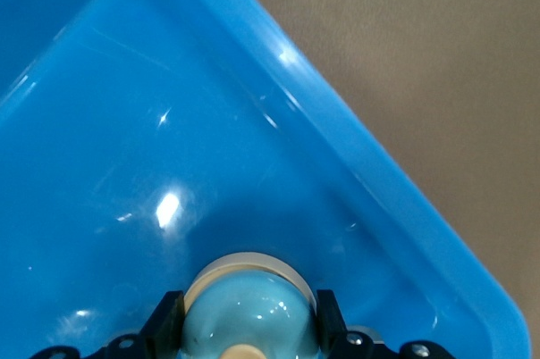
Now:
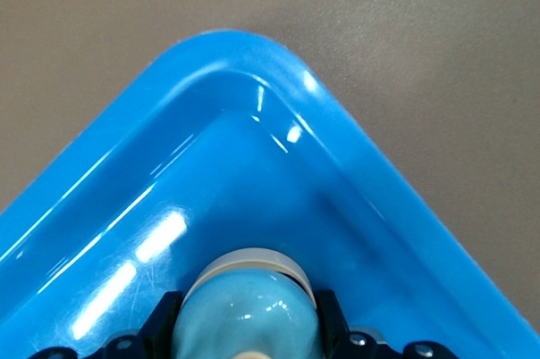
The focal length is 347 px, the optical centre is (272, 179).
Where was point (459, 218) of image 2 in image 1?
[345, 80]
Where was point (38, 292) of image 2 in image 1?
out of view
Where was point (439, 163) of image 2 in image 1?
[323, 25]
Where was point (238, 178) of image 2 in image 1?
[130, 42]
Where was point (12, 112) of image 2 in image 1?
out of view
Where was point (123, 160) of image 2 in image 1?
[1, 4]
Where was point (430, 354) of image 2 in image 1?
on the gripper
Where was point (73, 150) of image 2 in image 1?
out of view
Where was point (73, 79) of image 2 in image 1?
out of view
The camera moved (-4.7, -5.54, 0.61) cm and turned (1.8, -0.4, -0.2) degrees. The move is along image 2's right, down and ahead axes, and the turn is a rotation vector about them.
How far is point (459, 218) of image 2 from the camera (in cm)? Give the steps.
In image 1: (345, 80)
Lens distortion: small
Corrected for the turn = (345, 80) rotated by (-1.8, 0.4, 0.2) degrees = (347, 92)
Disparity in y = 92 - 218 = -126 px
Pixels from centre = 92 - 179 = -87 px
Depth = (focal length · move down - pixels from centre · move ahead) / disparity = (347 · (-5.54) - (-87) · 0.61) / (-126) = (-1922.38 - (-53.07)) / (-126) = -1869.31 / (-126) = 14.8 cm
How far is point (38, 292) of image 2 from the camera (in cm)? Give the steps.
In image 1: out of view, so can't triangulate
Estimated depth ≈ 15.9 cm
